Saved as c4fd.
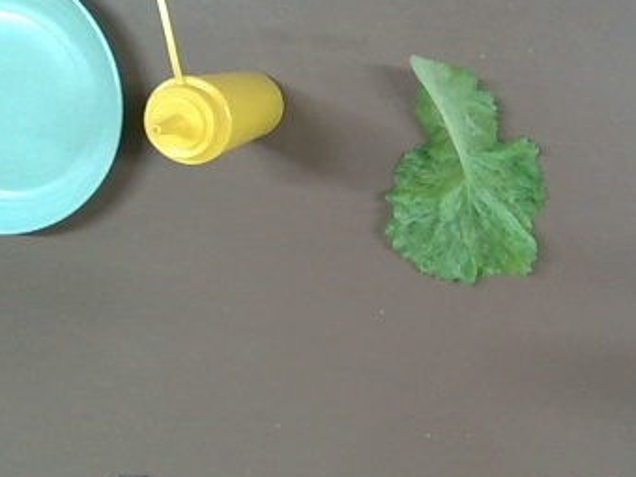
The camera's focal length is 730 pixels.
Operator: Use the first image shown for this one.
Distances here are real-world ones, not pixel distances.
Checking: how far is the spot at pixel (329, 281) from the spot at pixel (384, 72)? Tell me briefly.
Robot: ~0.162 m
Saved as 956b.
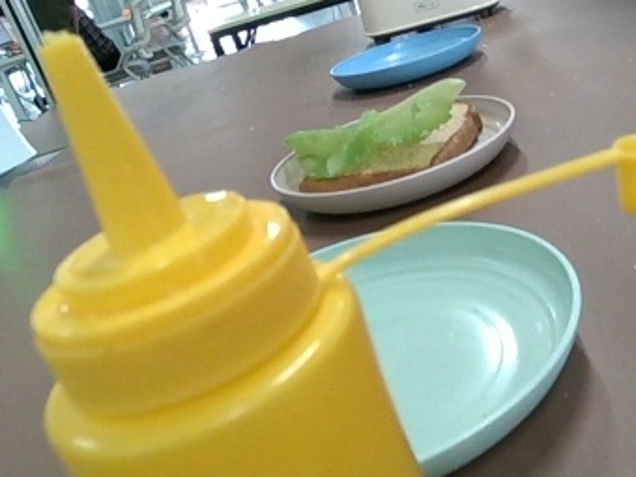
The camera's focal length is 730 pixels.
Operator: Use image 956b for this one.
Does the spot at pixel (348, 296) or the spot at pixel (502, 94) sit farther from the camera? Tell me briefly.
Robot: The spot at pixel (502, 94), it's more distant.
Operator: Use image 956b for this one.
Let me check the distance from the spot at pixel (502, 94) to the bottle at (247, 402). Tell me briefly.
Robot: It comes to 0.643 m.
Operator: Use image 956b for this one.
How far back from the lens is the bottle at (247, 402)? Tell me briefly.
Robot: The depth is 0.088 m.
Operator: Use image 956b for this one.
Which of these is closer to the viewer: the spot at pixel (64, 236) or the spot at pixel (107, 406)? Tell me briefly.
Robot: The spot at pixel (107, 406) is nearer the lens.
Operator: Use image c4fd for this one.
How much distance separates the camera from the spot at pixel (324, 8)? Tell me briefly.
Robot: Somewhere near 0.512 m.
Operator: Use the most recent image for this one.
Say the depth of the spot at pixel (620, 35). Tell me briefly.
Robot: 0.755 m from the camera.
